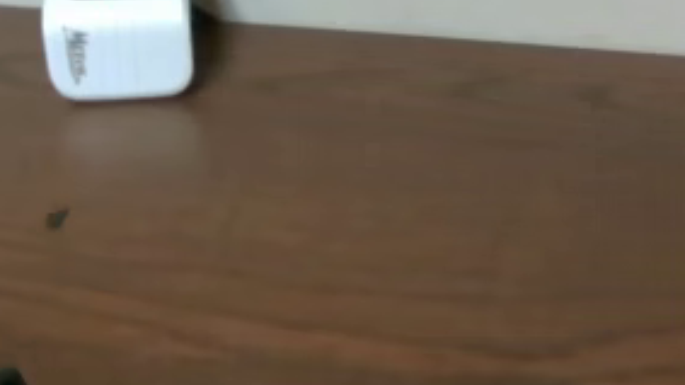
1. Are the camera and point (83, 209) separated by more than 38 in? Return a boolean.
false
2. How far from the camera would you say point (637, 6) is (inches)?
22.1 in
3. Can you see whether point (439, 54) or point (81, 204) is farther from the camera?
point (439, 54)
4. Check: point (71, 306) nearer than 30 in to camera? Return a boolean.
true
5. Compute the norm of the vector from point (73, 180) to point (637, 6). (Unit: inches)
16.0 in
